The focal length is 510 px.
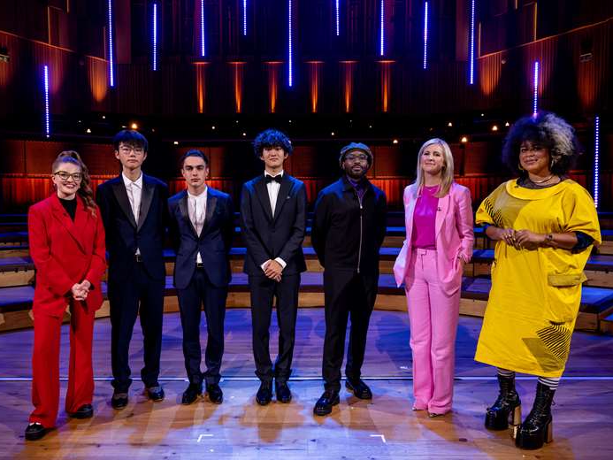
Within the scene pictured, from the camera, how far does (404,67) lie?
36.4ft

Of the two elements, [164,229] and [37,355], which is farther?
[164,229]

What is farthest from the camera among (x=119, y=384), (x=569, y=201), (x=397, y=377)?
(x=397, y=377)

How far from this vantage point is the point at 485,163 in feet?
33.3

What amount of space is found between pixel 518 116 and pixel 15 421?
29.5ft

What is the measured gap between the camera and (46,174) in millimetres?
9543

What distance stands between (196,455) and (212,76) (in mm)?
9850

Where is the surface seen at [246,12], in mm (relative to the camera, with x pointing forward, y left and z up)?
(11183, 1324, 4771)

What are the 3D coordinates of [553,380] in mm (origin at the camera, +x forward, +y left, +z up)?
(2506, -1197, -732)

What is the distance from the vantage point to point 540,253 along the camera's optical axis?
2.46 metres

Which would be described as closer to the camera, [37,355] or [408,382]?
[37,355]

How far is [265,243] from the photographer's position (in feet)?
9.81

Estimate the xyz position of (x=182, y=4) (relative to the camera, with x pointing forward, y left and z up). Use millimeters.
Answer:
(11103, 2712, 4925)

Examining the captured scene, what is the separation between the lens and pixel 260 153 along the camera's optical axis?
9.90 feet

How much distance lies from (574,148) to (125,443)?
8.63ft

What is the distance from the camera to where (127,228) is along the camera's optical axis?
9.63ft

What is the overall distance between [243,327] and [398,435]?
97.5 inches

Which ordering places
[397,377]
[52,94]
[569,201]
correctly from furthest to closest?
[52,94] → [397,377] → [569,201]

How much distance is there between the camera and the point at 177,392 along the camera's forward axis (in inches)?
127

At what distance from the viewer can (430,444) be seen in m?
2.55

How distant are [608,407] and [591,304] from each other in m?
1.78

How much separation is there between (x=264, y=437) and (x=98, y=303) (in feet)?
3.82

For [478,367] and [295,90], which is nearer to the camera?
[478,367]
